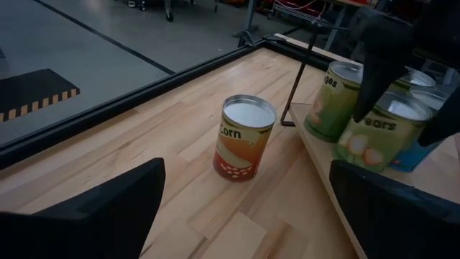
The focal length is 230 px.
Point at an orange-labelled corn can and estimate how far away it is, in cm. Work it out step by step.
Pixel: (248, 112)
Edge pixels: (236, 181), (252, 95)
Span in the image = √((252 − 236)² + (181 − 95)²) = 87 px
Actual span ≈ 11.7 cm
Depth = focal length × actual span / span in the image = 230 × 11.7 / 87 = 30.9 cm
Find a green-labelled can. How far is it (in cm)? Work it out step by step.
Pixel: (331, 111)
Edge pixels: (319, 137), (352, 63)
Span in the image = √((352 − 319)² + (137 − 63)²) = 81 px
Actual span ≈ 11.4 cm
Depth = focal length × actual span / span in the image = 230 × 11.4 / 81 = 32.4 cm
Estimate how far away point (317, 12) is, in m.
3.254
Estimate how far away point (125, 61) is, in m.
2.338
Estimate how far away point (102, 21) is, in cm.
306.5
